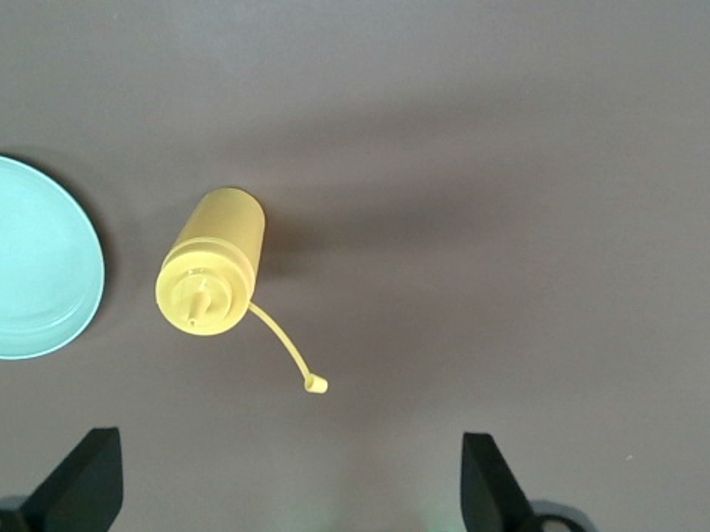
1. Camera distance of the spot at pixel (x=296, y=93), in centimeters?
48.6 centimeters
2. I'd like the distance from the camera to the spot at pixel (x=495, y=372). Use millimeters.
608 millimeters
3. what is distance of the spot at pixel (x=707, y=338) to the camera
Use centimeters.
60.7 centimeters
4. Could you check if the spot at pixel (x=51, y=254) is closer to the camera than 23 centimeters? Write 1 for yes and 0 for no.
0
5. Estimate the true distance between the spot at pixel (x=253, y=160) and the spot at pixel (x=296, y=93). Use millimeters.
71 millimeters
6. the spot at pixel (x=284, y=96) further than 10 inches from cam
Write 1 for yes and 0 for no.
1
